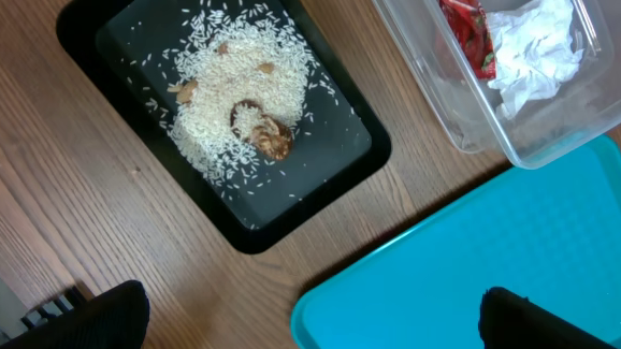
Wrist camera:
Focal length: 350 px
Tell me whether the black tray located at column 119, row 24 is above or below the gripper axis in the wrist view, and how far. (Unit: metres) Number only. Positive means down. -0.059
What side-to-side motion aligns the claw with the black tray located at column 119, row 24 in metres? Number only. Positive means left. 0.183
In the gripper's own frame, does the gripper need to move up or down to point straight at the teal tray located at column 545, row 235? down
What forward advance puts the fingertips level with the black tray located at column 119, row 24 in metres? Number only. 0.279
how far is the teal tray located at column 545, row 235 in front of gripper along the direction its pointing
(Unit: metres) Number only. 0.265
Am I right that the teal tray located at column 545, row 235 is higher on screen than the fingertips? yes
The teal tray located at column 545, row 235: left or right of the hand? right
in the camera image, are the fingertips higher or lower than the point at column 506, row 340 higher
